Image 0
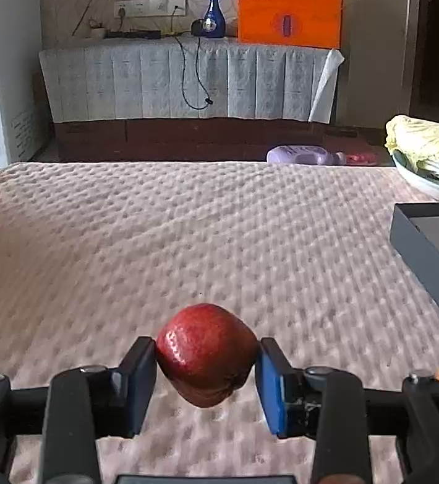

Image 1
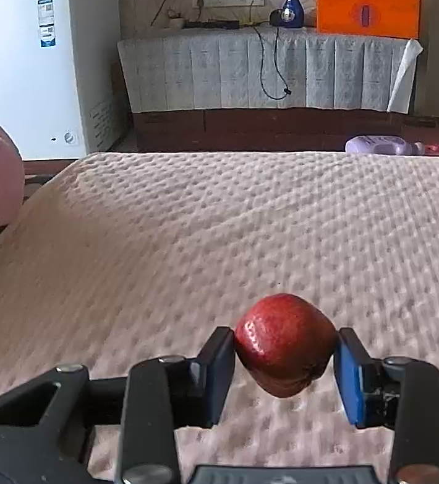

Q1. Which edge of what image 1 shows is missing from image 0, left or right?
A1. left

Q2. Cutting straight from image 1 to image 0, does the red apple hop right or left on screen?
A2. left

